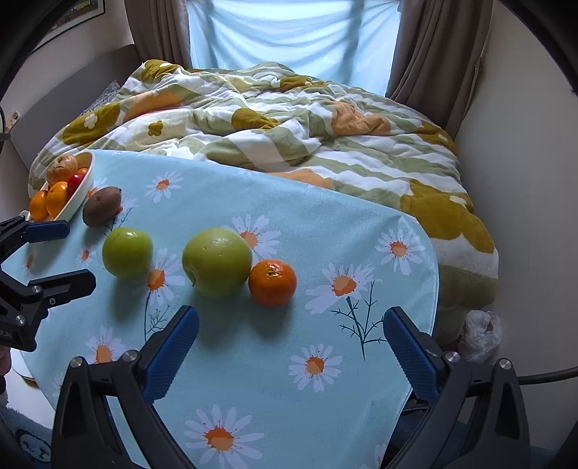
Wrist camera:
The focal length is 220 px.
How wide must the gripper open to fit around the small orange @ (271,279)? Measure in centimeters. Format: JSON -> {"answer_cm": 3.5}
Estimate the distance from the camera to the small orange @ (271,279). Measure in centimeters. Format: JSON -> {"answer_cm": 15.6}
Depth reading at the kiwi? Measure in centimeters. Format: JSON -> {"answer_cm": 19.3}
